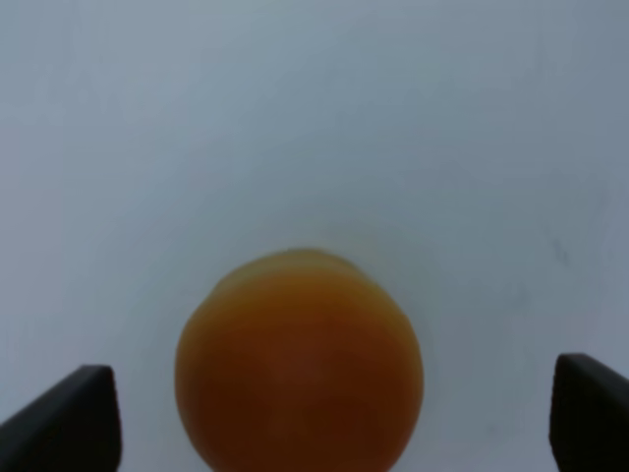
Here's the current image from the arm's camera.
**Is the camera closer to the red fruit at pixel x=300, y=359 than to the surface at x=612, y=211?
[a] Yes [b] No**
a

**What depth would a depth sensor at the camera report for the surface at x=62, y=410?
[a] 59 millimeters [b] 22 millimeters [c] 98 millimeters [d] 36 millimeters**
c

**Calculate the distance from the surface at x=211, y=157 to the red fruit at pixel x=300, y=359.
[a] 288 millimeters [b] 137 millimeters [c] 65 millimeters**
c

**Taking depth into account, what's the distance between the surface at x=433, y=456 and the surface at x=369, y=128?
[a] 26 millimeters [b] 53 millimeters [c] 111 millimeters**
c

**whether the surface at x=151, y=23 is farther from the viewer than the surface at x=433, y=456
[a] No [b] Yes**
a

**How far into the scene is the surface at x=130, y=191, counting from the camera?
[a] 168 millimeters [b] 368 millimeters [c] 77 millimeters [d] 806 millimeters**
a

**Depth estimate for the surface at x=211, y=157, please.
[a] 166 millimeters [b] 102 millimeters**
a

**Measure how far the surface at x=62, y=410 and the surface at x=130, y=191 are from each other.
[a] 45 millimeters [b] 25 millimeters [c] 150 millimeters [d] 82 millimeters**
d

